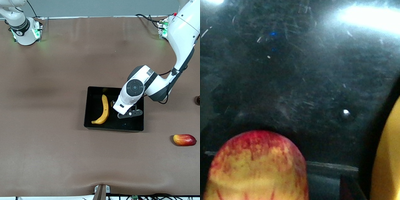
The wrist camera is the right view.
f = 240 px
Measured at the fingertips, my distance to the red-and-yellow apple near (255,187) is 4.2 cm.
